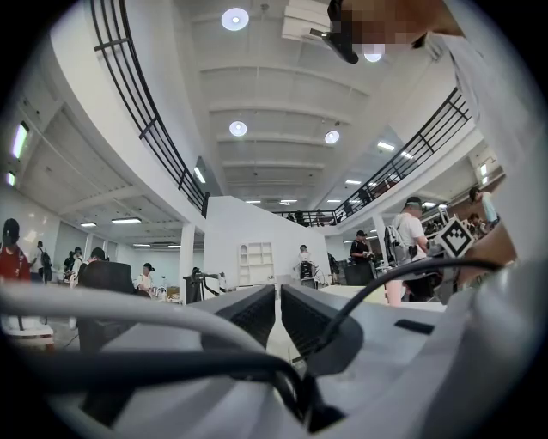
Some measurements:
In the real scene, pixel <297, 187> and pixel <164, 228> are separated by 7405 mm, point to point.
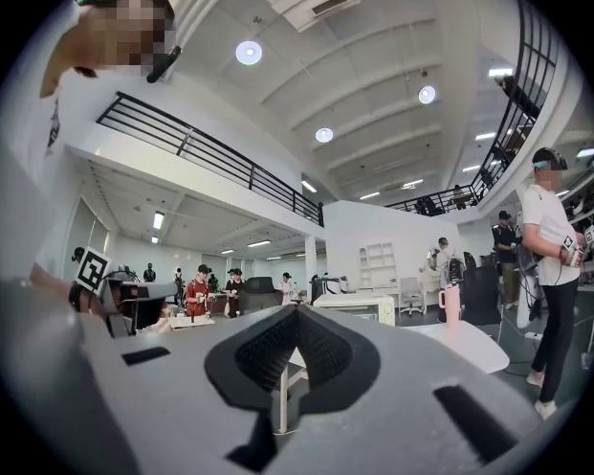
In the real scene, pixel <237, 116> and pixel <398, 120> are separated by 5551 mm, point to point.
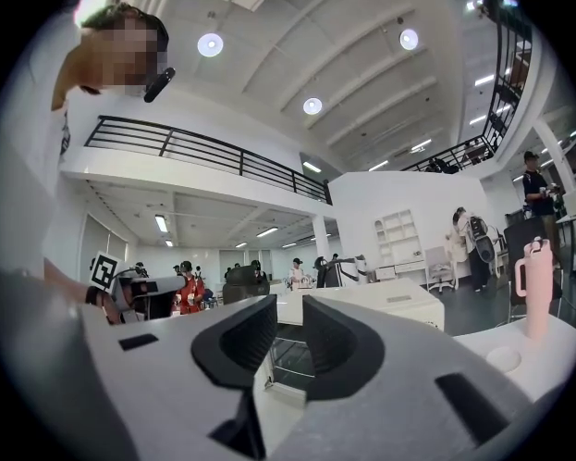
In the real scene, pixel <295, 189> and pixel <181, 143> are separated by 2856 mm, point to point.
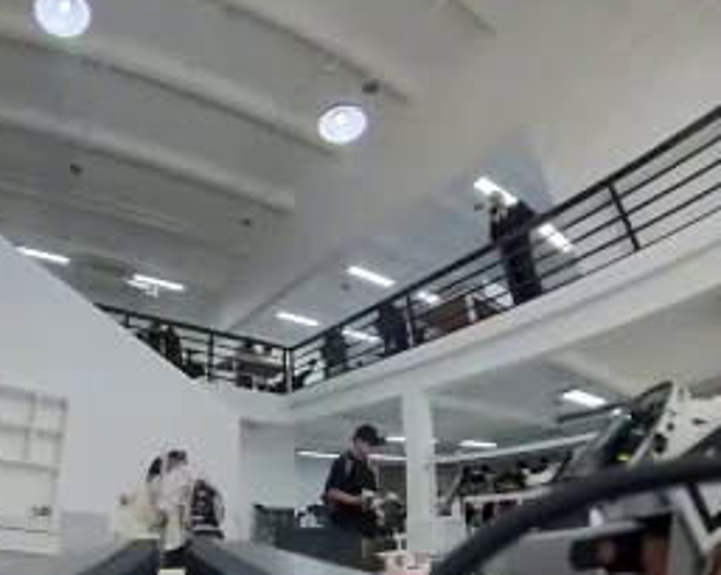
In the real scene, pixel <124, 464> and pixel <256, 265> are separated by 5503 mm, point to point.
